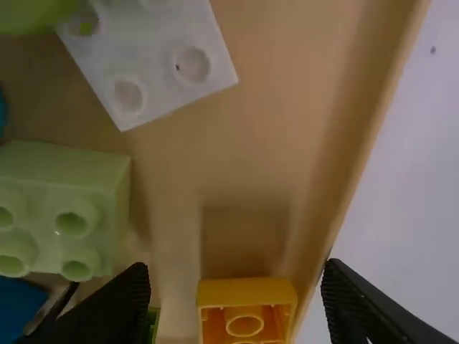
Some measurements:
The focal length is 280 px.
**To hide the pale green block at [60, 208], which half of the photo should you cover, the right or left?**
left

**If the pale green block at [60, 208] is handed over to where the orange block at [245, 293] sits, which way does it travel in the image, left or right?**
right

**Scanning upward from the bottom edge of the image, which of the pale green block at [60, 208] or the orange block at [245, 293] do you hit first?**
the orange block

